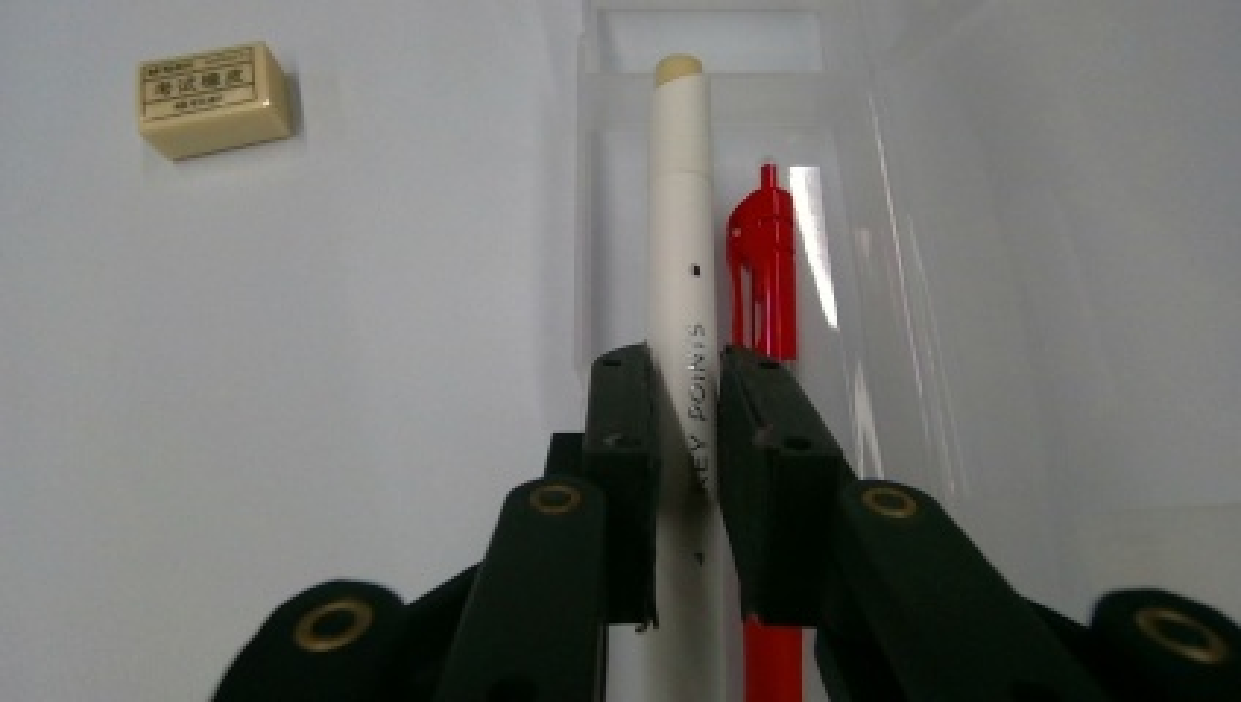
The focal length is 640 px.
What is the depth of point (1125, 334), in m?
0.155
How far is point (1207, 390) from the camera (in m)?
0.150
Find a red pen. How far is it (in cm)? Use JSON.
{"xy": [765, 264], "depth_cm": 14.7}
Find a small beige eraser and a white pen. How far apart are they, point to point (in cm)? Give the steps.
Small beige eraser: at (215, 97), depth ≈ 15.9 cm
White pen: at (680, 206), depth ≈ 9.8 cm
Offset in the image plane ≈ 11.9 cm
Depth offset = 15.9 − 9.8 = 6.1 cm
Distance = √(offset in the image plane² + depth offset²) = √(11.9² + 6.1²) = 13.4 cm
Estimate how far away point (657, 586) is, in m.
0.081
